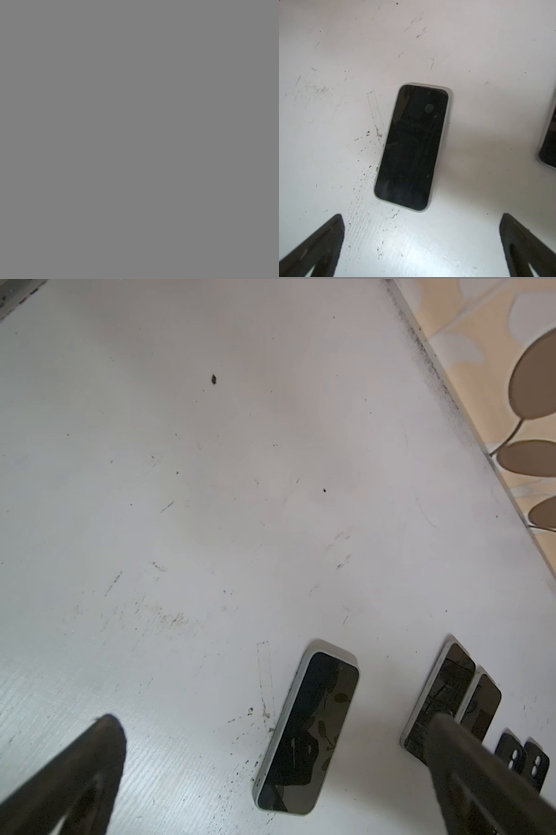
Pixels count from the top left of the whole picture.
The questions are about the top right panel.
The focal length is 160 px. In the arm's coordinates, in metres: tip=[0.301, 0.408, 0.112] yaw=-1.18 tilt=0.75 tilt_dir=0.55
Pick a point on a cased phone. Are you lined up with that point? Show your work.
Cased phone: at (413, 147)
Spot straight below the gripper: (432, 201)
Offset right in the image: about -0.022 m
Offset up in the image: about 0.062 m
Image right, in the arm's axes = (cos(yaw), sin(yaw)) = (cos(-1.18), sin(-1.18)) = (0.381, -0.925)
Image up, in the arm's axes = (-sin(yaw), cos(yaw)) = (0.925, 0.381)
Move = offset right * image right + offset up * image up = -0.022 * (0.381, -0.925) + 0.062 * (0.925, 0.381) = (0.049, 0.044) m
Target = tip + move = (0.301, 0.408) + (0.049, 0.044) = (0.350, 0.452) m
Length of the move = sqrt(0.049^2 + 0.044^2) = 0.066 m
Lined up (within 0.02 m)? 0.066 >= 0.02, so no
